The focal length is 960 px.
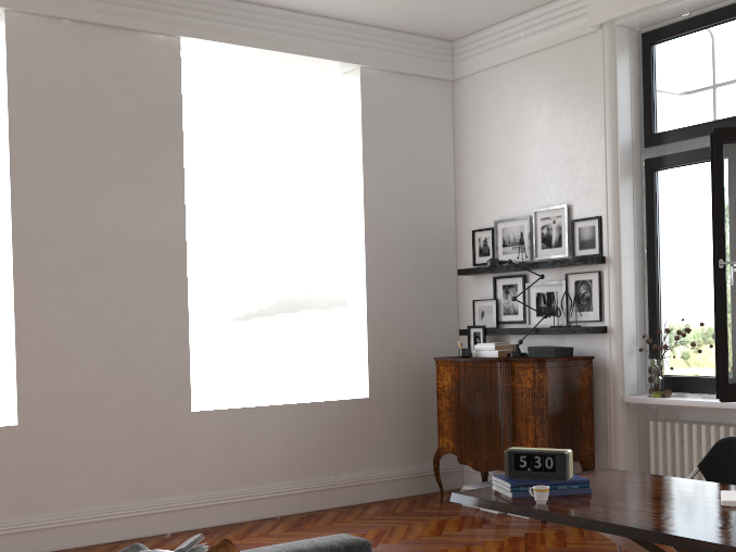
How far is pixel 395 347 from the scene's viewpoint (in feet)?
27.1

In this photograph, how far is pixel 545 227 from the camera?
7.80 m

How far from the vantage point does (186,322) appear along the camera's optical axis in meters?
7.12

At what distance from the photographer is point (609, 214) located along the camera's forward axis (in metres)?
7.28

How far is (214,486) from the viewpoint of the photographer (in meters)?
7.16

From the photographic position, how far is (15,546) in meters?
6.27

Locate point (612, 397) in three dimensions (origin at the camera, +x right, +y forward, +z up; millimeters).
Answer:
(1833, 7220, -909)

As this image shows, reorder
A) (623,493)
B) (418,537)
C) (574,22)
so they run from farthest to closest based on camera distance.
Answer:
1. (574,22)
2. (418,537)
3. (623,493)

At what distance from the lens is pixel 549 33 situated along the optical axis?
778cm

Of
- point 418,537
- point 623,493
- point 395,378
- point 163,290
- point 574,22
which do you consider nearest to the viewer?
point 623,493

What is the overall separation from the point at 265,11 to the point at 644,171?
10.4 ft

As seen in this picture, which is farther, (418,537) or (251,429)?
(251,429)

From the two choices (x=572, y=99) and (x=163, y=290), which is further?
(x=572, y=99)

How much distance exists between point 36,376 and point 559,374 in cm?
372

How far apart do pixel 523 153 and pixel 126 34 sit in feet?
10.8

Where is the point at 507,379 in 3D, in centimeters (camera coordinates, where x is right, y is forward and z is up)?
(105, 722, -78)

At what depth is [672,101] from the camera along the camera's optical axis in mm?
7233

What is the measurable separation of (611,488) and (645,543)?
0.42 meters

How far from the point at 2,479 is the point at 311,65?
4101mm

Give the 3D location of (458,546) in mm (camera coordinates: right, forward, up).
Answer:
(604, 6317, -1794)

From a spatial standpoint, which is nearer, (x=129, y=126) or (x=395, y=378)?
(x=129, y=126)

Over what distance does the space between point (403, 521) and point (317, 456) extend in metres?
0.95

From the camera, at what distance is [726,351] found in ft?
20.3
